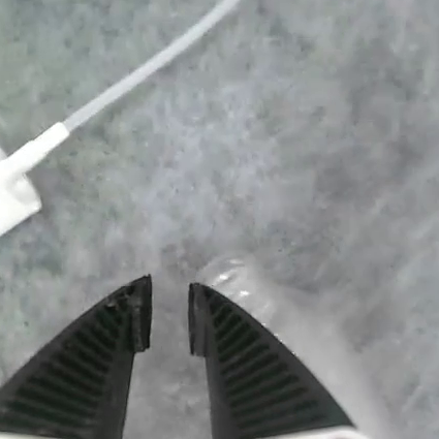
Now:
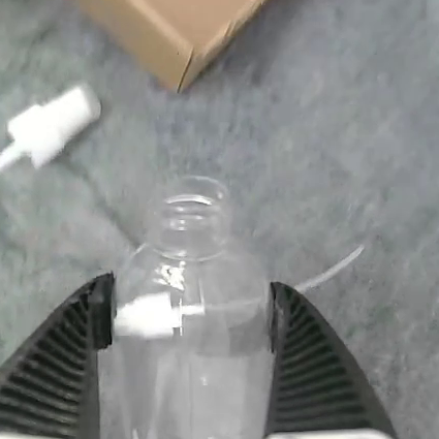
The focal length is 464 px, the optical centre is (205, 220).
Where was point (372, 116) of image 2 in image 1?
out of view
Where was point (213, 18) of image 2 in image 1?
out of view
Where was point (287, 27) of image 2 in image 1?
out of view
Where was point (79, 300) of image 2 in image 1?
on the gripper
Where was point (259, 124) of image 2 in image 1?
out of view
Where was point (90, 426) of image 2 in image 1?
on the gripper
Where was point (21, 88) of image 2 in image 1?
out of view
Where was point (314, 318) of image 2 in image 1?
on the gripper
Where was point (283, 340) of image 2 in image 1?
on the gripper
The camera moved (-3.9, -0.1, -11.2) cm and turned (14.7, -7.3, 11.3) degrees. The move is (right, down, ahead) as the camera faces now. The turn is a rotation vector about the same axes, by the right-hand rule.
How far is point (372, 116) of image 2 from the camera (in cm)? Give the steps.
Match in image 1: out of view, so can't triangulate
Estimated depth ~ 27.5 cm
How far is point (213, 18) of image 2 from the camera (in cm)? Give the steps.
Match in image 1: out of view, so can't triangulate
Estimated depth ~ 26.8 cm
